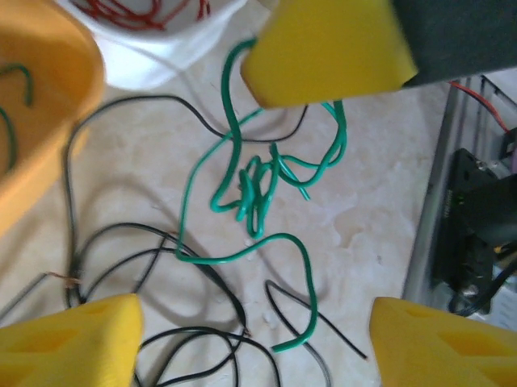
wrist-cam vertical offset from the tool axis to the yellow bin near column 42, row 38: 2.9 inches up
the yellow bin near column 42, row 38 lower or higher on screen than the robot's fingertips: higher
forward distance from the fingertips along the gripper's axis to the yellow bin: 5.8 inches
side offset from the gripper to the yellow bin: 5.2 inches to the left
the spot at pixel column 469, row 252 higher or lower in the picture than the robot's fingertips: higher
